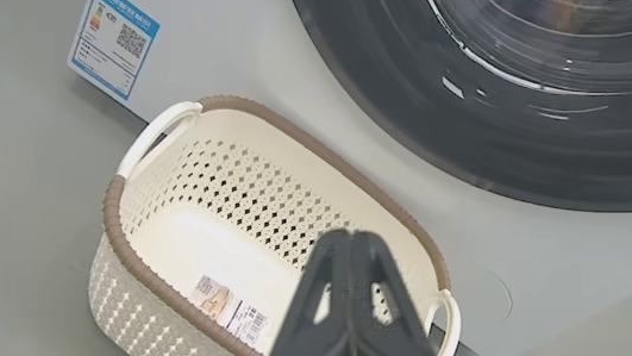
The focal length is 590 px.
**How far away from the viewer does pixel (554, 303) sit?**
55.4 cm

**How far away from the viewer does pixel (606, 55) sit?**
40.9 cm

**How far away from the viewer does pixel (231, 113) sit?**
48.5 cm

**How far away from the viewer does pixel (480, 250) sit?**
54.0 cm

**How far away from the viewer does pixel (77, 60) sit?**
53.5 cm

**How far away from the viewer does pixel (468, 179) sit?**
45.2 cm

